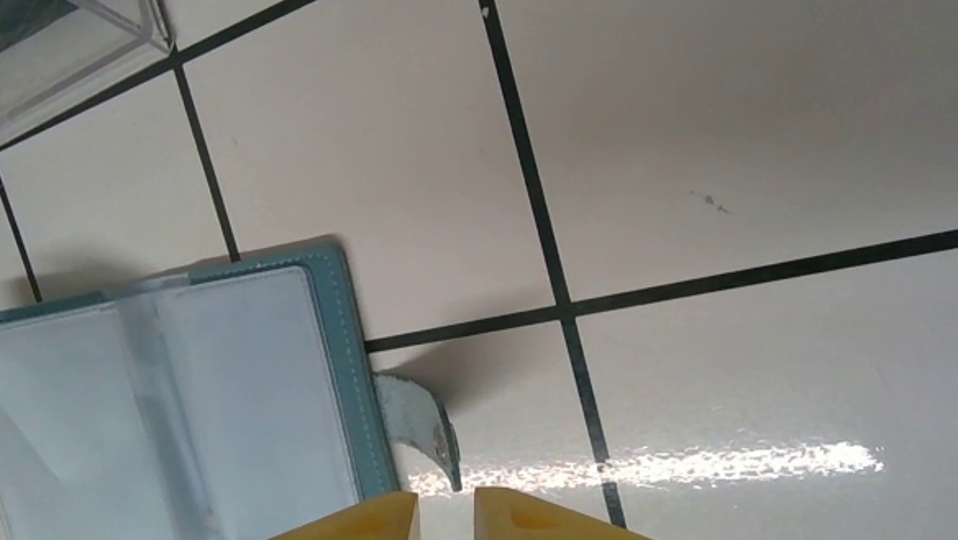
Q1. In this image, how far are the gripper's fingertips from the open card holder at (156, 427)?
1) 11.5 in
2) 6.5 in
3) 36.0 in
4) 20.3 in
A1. 2

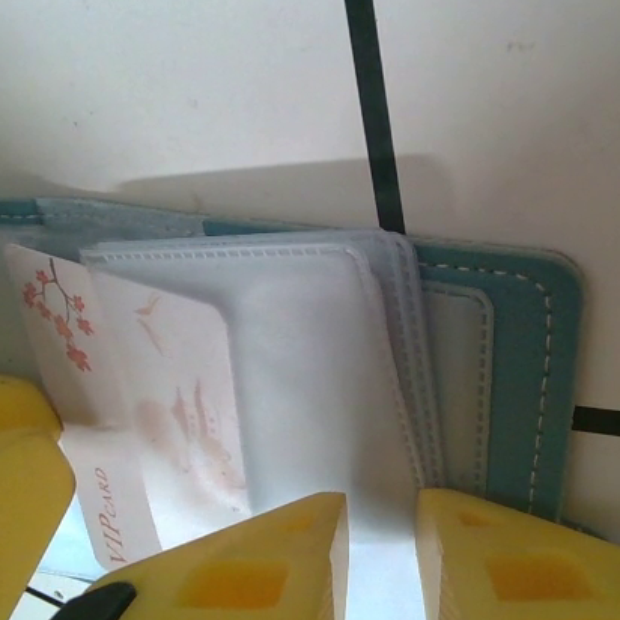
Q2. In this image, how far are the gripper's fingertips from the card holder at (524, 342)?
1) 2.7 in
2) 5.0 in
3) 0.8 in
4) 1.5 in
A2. 4

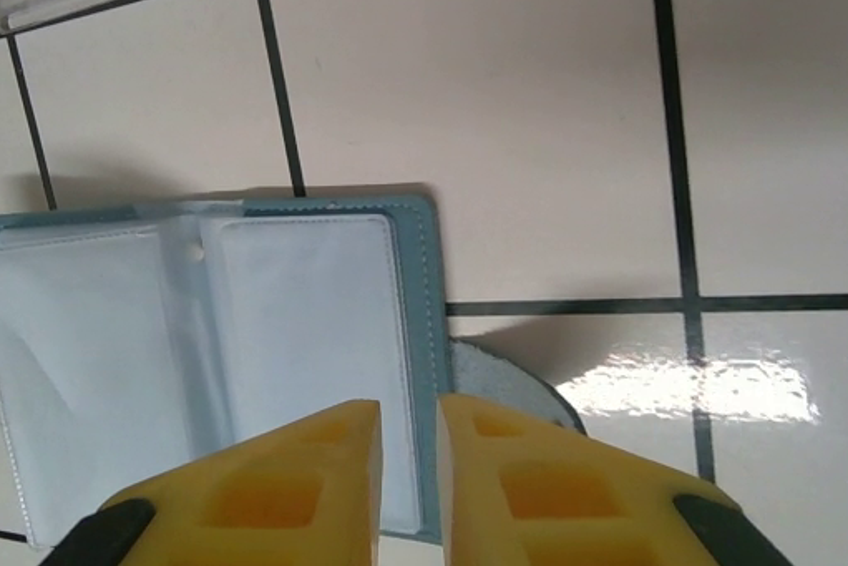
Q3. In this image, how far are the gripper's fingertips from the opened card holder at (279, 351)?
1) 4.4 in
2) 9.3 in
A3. 1

